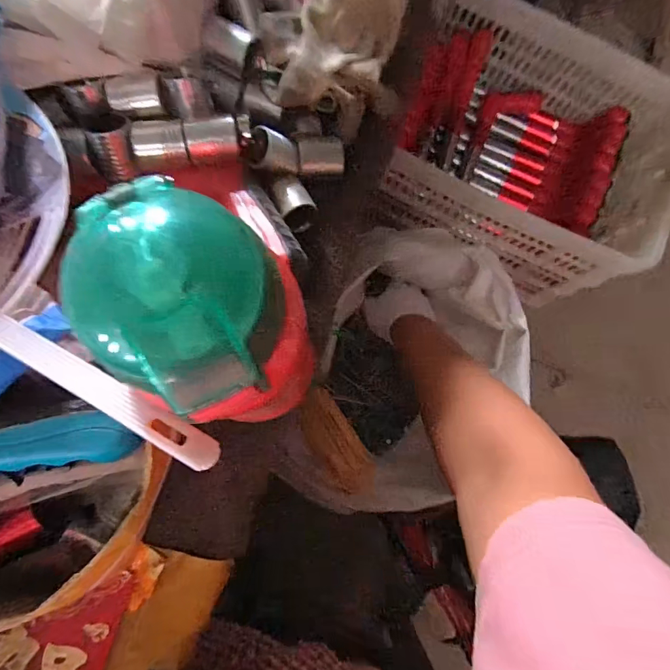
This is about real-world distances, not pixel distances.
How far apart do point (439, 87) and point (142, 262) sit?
89.5cm

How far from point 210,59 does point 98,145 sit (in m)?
0.106

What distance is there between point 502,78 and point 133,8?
814 mm

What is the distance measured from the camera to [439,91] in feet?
2.792

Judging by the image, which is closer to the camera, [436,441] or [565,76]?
[436,441]

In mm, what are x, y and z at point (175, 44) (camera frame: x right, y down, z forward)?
(-103, -187, 282)

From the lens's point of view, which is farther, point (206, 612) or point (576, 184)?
point (576, 184)

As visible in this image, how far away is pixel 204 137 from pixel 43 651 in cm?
34.3

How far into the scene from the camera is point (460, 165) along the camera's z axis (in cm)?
86.7

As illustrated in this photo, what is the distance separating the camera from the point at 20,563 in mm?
220

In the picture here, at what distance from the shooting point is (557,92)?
0.855 m

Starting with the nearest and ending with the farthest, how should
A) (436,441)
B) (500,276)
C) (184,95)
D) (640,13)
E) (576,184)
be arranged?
(184,95), (436,441), (500,276), (576,184), (640,13)

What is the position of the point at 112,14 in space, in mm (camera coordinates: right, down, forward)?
(-118, -169, 232)

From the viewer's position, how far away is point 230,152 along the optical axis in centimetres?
29.1

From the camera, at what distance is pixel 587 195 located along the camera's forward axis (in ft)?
2.590

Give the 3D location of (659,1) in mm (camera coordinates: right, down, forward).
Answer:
(741, -762, 1021)

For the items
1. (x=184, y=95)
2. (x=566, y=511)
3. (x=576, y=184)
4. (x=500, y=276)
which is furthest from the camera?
(x=576, y=184)

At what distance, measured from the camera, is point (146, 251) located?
0.116m

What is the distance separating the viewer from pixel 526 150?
0.877 m

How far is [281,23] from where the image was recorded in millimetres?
297

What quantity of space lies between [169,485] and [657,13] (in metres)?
1.411

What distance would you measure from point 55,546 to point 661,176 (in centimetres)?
98.7
